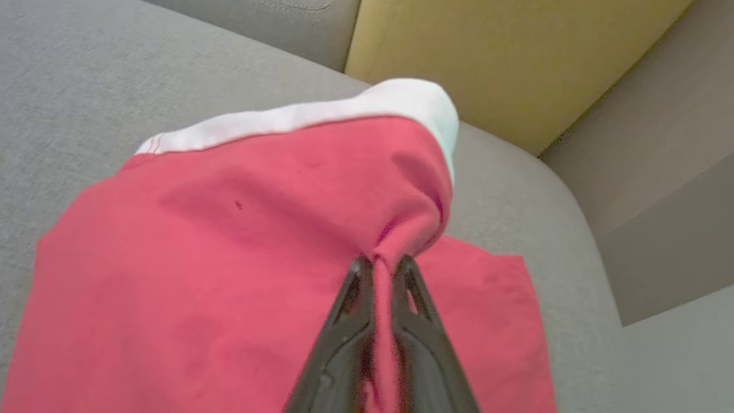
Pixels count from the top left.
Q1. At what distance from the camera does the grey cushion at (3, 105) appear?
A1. Approximately 26.0 cm

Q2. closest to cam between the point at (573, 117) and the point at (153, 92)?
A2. The point at (153, 92)

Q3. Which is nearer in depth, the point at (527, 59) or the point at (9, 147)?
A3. The point at (9, 147)

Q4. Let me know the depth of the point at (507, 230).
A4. Approximately 36.1 cm

